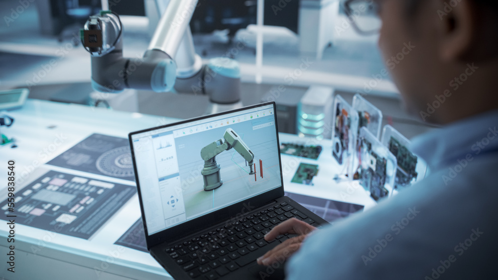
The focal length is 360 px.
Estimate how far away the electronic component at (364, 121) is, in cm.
137.3
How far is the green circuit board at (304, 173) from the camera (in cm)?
143.2
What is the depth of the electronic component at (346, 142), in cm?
145.9
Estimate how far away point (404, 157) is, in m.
1.162
